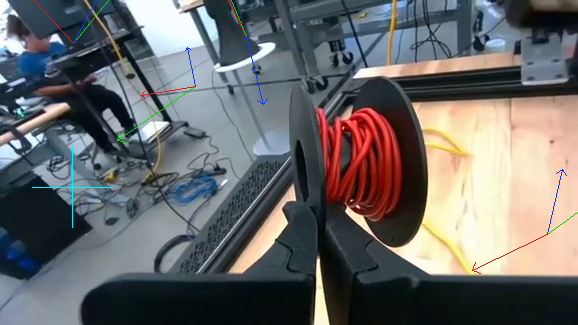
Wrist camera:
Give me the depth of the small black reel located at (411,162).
Depth: 0.10 metres.
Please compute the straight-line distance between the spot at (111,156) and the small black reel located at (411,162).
I get 3.28 metres.
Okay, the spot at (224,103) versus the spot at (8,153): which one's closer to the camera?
the spot at (8,153)
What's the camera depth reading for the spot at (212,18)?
Depth: 1.60 metres.
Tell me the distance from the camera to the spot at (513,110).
It's 0.42 metres away.
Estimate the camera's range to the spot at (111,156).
2.84 metres.
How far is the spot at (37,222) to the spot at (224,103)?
Straight line: 1.90 metres.
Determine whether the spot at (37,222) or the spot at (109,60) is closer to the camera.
That would be the spot at (37,222).
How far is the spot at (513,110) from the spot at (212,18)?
Somewhere around 1.58 metres.
